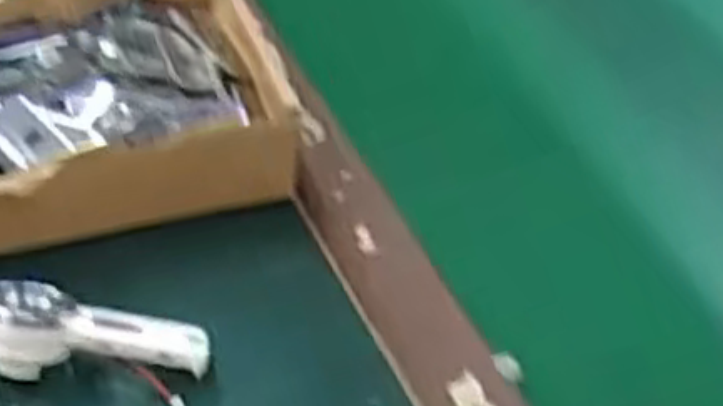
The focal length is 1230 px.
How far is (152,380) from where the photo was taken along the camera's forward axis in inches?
19.16

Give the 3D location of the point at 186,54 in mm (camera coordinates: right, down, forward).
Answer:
(-85, -72, 596)

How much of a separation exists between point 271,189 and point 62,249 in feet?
0.327

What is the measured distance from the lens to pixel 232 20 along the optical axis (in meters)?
0.623

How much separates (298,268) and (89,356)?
0.113 meters

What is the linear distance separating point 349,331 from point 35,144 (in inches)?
6.20

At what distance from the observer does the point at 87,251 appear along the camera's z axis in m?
0.554

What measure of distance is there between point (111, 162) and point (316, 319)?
110mm

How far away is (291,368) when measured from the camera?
50.9 centimetres

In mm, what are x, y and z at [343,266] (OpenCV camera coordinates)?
(-8, 28, 558)

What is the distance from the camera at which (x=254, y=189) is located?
1.847ft

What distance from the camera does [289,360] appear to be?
0.512 meters

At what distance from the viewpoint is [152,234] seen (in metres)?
0.560

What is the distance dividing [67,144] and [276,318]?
117 mm

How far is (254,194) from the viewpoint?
0.566m

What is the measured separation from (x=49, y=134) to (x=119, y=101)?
0.036m

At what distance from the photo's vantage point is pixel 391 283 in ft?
1.803

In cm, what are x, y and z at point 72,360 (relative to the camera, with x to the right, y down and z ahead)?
(-11.5, 6.3, 48.1)
